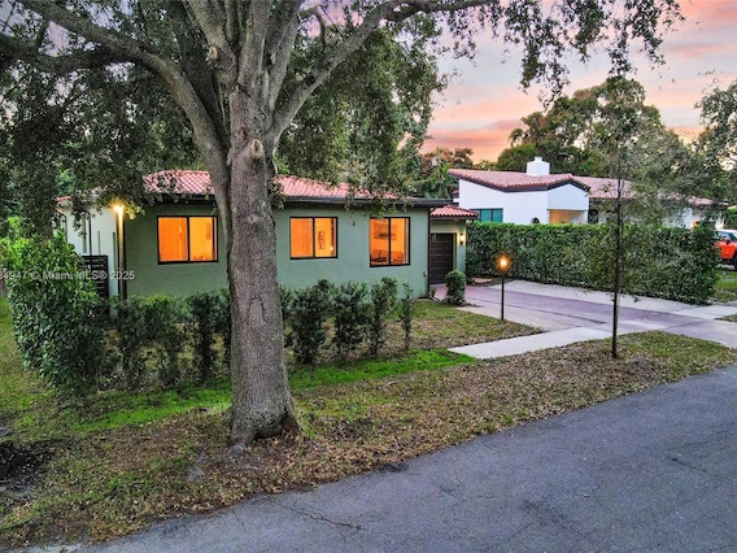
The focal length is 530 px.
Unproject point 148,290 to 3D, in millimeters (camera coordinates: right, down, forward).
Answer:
(-5115, 317, 12556)

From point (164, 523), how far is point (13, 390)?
16.6ft

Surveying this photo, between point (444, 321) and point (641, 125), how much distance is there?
19.7 ft

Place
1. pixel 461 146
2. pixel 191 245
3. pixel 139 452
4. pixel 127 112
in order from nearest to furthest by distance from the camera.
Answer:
pixel 139 452, pixel 127 112, pixel 191 245, pixel 461 146

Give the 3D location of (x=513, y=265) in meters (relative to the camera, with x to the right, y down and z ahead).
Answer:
(5.81, -0.44, 21.16)

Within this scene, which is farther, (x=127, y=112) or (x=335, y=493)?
(x=127, y=112)

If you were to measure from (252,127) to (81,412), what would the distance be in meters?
4.11

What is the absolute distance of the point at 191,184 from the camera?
44.1 ft

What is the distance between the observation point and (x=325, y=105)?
888 centimetres

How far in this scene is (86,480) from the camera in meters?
4.67

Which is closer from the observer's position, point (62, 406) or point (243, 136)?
point (243, 136)

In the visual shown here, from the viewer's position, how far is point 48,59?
572 centimetres

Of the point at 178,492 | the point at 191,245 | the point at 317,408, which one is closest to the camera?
the point at 178,492

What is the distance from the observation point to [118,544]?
12.1ft

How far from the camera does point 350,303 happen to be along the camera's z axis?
28.5 ft

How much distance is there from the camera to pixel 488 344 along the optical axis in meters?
10.1

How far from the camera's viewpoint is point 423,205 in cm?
1579

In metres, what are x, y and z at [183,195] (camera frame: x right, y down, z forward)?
(-4.14, -1.82, 12.07)

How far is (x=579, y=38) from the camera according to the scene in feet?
24.9

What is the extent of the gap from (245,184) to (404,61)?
482cm

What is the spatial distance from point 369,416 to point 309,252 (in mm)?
8696

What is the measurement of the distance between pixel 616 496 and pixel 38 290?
6.60 m
